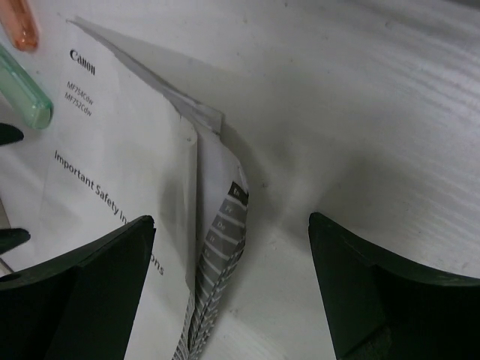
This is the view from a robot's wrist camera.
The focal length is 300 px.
The distance from the gripper fingertips to the orange marker is what? In cm, please. Use a full sentence. -> The orange marker is located 20.4 cm from the end effector's fingertips.
